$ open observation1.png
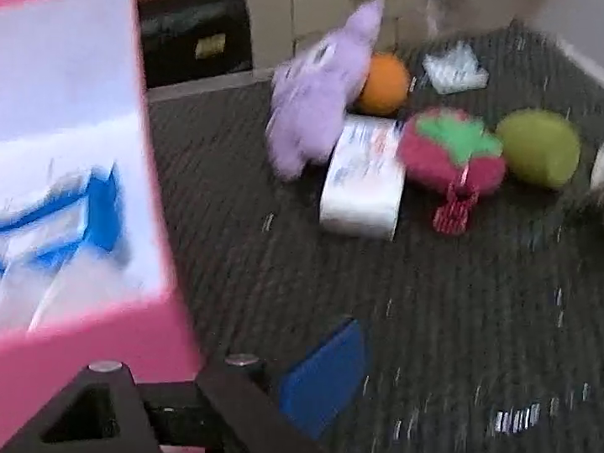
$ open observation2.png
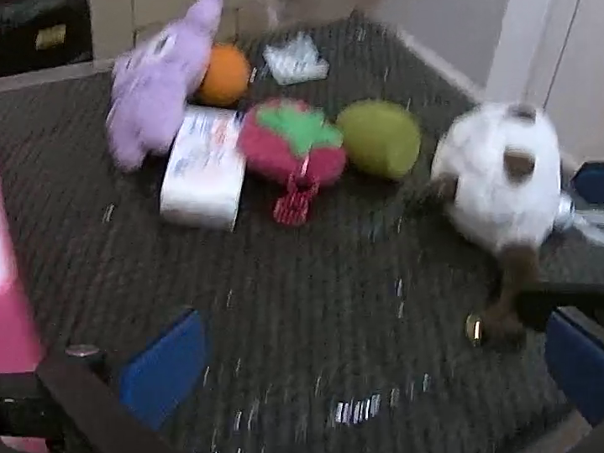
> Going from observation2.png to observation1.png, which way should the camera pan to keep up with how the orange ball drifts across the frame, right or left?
Right.
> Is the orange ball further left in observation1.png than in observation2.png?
No.
